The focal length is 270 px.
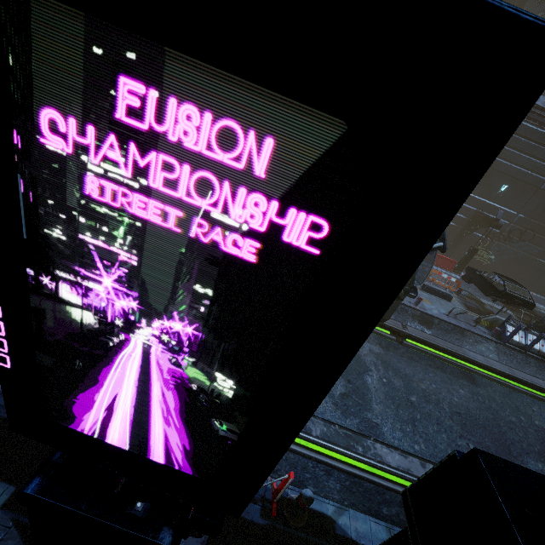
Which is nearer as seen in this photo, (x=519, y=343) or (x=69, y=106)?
(x=69, y=106)

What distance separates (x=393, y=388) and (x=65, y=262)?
11166mm

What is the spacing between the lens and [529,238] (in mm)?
25156

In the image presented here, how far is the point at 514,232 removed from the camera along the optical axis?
25.1m

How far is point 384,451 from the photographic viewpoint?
22.7 feet

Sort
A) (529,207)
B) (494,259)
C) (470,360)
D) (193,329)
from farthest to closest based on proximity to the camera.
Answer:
(494,259), (529,207), (470,360), (193,329)

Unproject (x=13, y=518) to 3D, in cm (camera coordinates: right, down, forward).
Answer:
(-351, 332, 368)

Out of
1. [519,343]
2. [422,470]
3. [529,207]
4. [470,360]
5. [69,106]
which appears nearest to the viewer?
[69,106]

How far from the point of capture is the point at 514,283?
16.0m

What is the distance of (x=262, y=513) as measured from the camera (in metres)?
4.68

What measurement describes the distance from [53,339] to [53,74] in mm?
1481

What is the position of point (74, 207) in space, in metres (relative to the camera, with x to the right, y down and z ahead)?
(-0.94, -0.31, 1.29)

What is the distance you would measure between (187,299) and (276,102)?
3.22 feet

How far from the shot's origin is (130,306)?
151cm

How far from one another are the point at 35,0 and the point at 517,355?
778 inches

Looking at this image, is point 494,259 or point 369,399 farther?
point 494,259

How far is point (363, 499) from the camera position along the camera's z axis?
6227 mm

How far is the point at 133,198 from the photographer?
4.00ft

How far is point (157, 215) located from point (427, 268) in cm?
1954

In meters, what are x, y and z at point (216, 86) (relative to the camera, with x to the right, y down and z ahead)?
(-0.20, -0.67, 0.98)

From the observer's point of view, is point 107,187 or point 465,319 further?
point 465,319

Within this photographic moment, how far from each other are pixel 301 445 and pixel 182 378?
6457 millimetres

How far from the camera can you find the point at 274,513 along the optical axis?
15.4 ft
